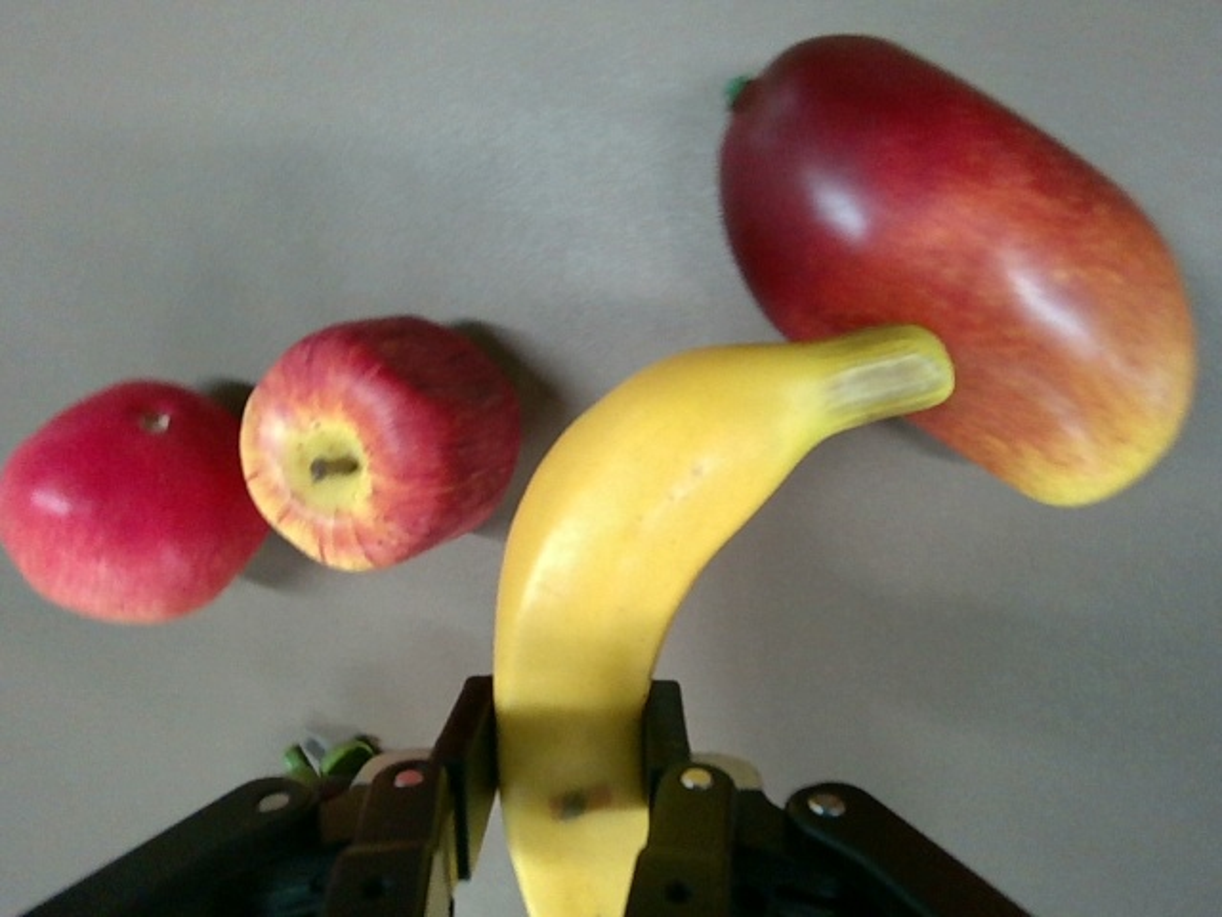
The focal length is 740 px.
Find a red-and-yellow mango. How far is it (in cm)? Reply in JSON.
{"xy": [955, 268], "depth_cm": 14.1}
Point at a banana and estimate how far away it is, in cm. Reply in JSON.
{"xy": [631, 554], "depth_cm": 12.9}
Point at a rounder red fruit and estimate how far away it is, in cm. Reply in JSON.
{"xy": [125, 501], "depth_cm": 21.5}
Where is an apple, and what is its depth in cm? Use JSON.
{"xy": [384, 440], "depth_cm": 18.3}
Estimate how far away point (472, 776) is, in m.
0.131
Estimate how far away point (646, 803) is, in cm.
14.5
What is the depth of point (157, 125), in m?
0.251
